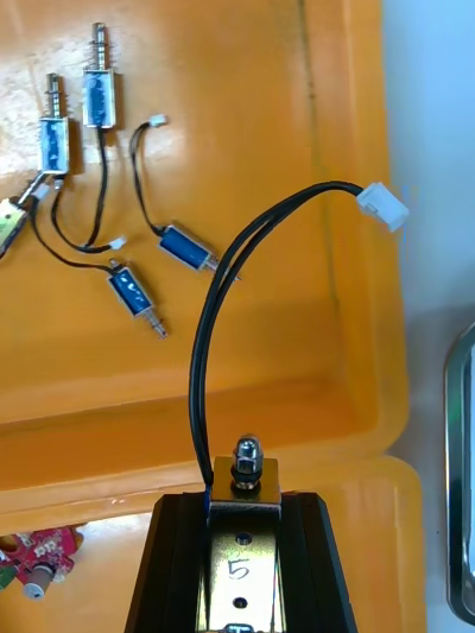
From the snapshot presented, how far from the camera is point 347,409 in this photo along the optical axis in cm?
27.6

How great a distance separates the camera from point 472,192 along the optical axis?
0.278 meters

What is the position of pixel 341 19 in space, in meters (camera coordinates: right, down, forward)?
(0.044, -0.126, 0.188)

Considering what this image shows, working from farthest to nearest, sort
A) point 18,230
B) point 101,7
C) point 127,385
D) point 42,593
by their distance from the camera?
point 42,593, point 127,385, point 18,230, point 101,7

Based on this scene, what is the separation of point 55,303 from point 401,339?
0.207 metres

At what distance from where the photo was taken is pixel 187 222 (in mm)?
278

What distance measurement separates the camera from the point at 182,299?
0.968 ft

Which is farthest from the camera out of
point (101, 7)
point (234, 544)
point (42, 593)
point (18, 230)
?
point (42, 593)

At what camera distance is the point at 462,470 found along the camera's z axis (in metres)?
0.317

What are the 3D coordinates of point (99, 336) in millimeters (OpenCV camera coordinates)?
(-89, 13, 302)

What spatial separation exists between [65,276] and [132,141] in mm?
92

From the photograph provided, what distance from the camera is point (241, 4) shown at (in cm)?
23.8

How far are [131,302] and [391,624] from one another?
0.935 feet

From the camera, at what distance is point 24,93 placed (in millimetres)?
251

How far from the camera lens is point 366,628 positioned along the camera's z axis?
39.7cm

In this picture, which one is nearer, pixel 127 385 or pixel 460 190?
pixel 460 190

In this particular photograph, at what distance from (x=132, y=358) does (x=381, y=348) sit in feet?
0.520

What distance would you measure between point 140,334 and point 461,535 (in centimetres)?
26.6

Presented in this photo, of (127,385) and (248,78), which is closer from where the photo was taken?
(248,78)

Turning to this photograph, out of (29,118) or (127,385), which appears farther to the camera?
(127,385)

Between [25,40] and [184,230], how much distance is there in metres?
0.133

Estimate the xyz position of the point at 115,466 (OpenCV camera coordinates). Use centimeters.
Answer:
(-6.8, 8.4, 26.7)

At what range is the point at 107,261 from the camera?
285 mm
